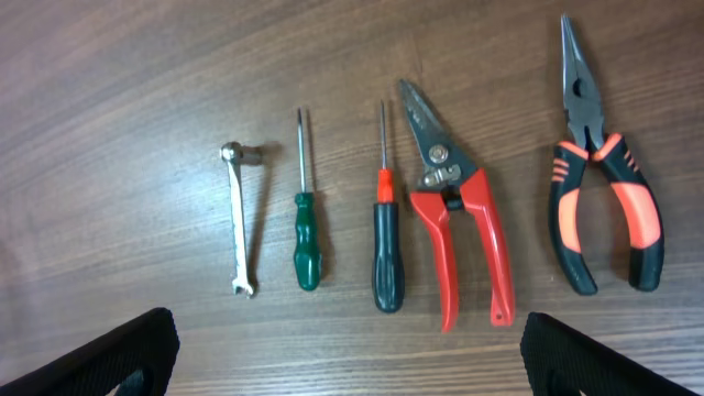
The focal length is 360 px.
### How far is it, along the gripper's heading, from the fingertips to the orange pliers @ 453,186?
14.6 centimeters.

### How far is it, along the gripper's heading, from the fingertips to the green screwdriver @ 306,256?
14.6 centimeters.

### How far is it, along the gripper's heading, from the fingertips to the wrench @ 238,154?
18.2 centimeters.

### What's the lateral misalignment of the green screwdriver @ 306,256 relative to the jaws?
3.2 centimeters to the left.

### lateral offset of the wrench from the gripper fingers?
8.3 centimeters to the left.

### am i left of the orange pliers @ 453,186
Write 1 for yes and 0 for no.
1

